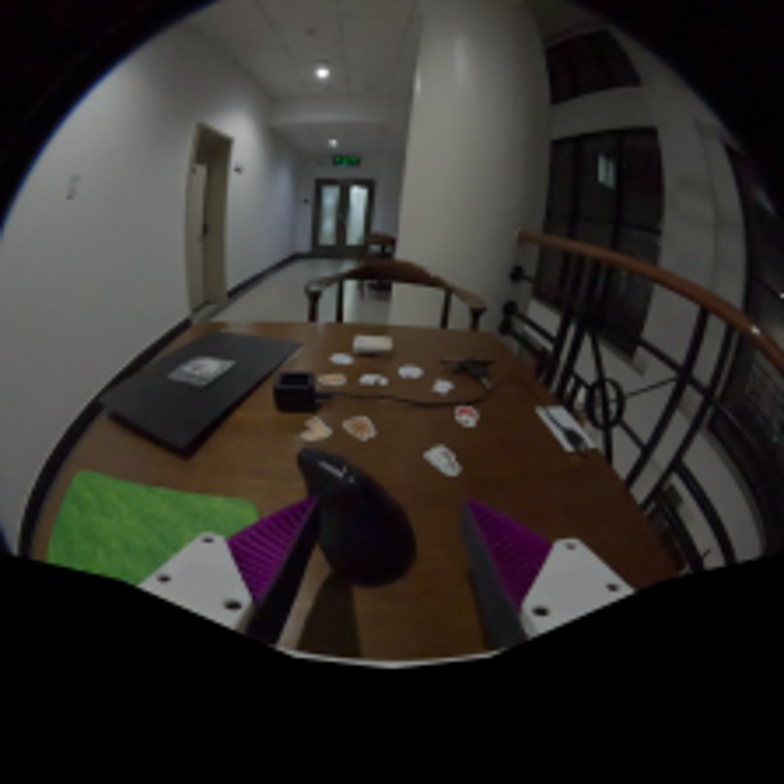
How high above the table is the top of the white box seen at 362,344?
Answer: roughly 1.9 cm
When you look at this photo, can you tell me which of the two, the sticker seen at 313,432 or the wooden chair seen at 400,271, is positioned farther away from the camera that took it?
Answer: the wooden chair
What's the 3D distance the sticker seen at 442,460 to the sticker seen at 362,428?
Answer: roughly 9.7 cm
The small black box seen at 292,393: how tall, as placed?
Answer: roughly 3.1 cm
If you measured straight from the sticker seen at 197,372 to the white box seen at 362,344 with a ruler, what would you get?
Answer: roughly 27.2 cm
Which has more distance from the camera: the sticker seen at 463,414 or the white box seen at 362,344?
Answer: the white box
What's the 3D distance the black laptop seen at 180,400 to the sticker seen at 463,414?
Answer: roughly 37.0 cm
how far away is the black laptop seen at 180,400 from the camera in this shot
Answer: roughly 32.2 cm
